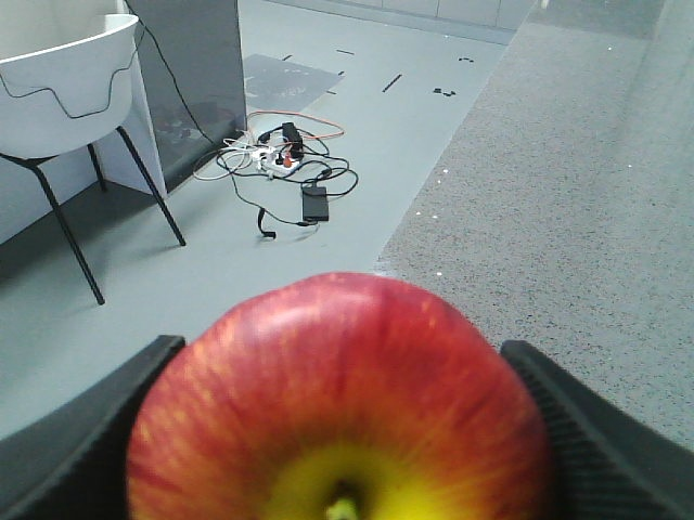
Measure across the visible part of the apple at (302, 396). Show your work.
Actual size ≈ 6.7 cm
Endpoints: (146, 396), (530, 396)
Size in the image = 530 - 146 = 384 px
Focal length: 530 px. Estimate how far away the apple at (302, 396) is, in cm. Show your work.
Distance from the camera = focal length * actual size / size in the image = 530 * 6.7 / 384 = 9.2 cm
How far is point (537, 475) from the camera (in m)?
0.087
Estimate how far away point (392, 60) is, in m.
3.377
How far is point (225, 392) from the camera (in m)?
0.087
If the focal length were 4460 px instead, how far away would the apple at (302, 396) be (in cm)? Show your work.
Distance from the camera = focal length * actual size / size in the image = 4460 * 6.7 / 384 = 77.8 cm
